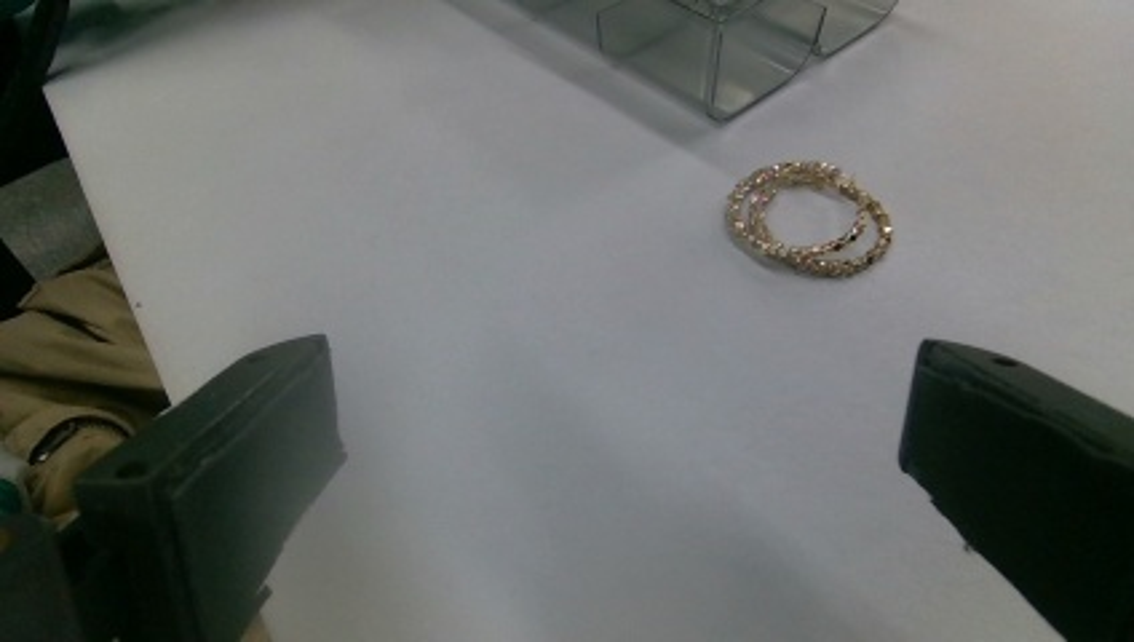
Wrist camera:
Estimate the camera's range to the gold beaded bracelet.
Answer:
About 7.6 inches
